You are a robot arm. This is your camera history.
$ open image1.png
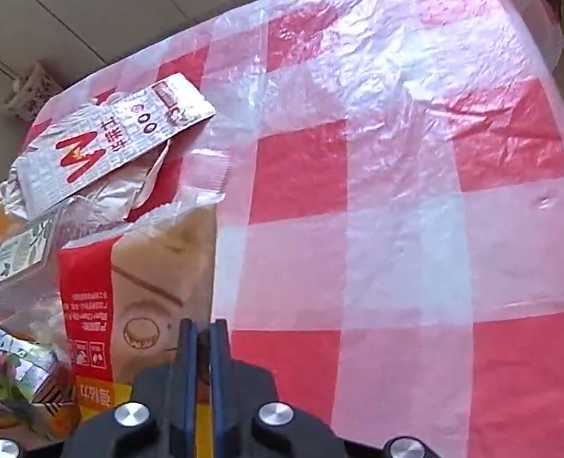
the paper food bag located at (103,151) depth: 24.4 centimetres
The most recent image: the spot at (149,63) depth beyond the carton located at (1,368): 16.7 centimetres
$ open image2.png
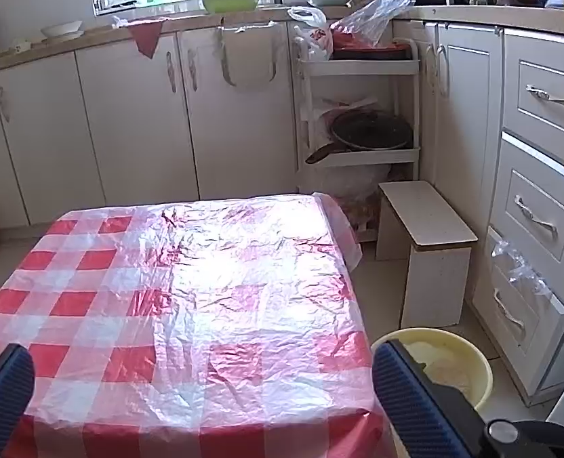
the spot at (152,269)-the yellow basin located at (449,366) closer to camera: the spot at (152,269)
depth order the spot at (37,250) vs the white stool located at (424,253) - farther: the white stool located at (424,253)
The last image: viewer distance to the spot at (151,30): 113.2 centimetres
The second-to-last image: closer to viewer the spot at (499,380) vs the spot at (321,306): the spot at (499,380)
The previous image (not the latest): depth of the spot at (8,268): 21.5 centimetres
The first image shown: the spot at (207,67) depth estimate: 28.3 centimetres
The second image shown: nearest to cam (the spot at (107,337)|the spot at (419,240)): the spot at (107,337)
